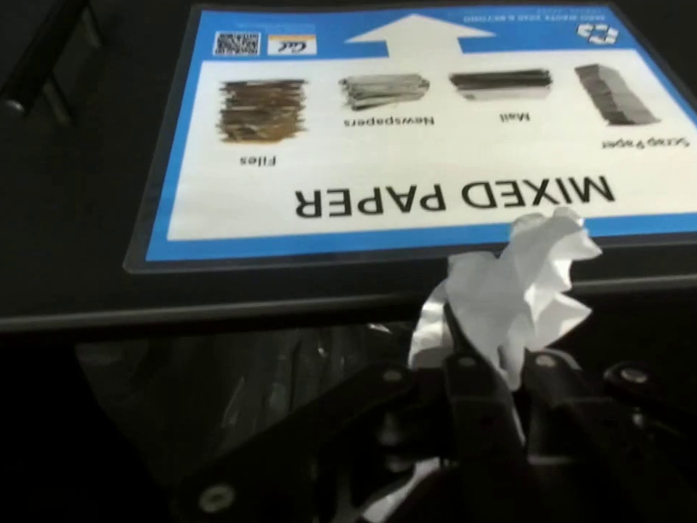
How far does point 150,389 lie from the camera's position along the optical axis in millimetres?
307

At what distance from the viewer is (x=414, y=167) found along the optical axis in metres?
0.255

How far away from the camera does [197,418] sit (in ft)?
1.211

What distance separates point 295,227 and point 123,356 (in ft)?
0.393

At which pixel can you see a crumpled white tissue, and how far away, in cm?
[511, 290], 14.3 cm

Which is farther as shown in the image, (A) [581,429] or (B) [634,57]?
(B) [634,57]

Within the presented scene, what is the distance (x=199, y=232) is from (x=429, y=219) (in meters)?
0.098

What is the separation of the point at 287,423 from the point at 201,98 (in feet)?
0.764

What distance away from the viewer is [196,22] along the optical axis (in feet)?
1.139

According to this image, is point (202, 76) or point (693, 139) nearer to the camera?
point (693, 139)

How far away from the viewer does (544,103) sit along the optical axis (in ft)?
0.949

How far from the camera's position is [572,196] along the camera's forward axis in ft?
0.790

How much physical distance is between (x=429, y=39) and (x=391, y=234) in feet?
0.567

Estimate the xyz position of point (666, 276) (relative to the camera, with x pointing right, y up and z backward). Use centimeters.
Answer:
(13.1, -0.6, -21.1)

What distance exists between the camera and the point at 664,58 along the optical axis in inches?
12.68

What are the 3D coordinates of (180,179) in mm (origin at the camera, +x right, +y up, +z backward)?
(-77, 38, -250)

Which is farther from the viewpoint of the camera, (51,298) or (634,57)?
(634,57)

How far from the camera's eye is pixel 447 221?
9.10 inches
